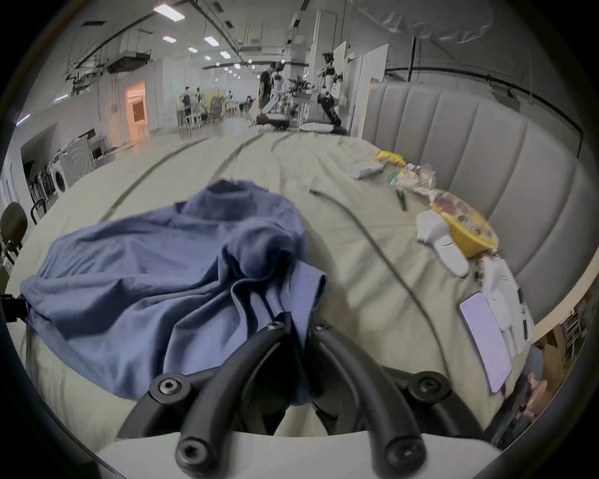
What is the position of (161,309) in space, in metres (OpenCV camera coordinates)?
(-0.129, 0.065, 0.123)

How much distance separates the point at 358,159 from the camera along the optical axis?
0.538 m

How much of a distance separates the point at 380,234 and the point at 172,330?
29.3cm

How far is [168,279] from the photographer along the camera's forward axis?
0.149m

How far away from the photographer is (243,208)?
23.9 cm

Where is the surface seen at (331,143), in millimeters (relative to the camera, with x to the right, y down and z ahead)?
(135, -405, 668)

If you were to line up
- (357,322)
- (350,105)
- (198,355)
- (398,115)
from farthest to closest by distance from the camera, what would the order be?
(350,105), (398,115), (357,322), (198,355)

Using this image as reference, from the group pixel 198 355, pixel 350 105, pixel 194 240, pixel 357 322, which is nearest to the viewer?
pixel 198 355

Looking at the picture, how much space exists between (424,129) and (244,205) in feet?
2.070

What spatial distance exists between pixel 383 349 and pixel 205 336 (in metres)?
0.162

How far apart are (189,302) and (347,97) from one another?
12.791 feet

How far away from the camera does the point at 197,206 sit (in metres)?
0.223

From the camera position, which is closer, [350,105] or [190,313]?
[190,313]

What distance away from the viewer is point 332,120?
7.461 feet

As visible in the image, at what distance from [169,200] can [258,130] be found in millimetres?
3074

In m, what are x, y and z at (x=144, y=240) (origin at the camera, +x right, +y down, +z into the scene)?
(-0.219, 0.002, 0.187)

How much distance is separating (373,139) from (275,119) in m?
3.117

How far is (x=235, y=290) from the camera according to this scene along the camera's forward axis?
150mm

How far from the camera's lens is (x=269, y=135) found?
27.51 inches

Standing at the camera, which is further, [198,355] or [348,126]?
[348,126]

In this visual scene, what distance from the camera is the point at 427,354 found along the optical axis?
0.128 meters

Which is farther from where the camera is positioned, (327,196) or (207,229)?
(327,196)

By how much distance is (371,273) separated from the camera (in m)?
0.203
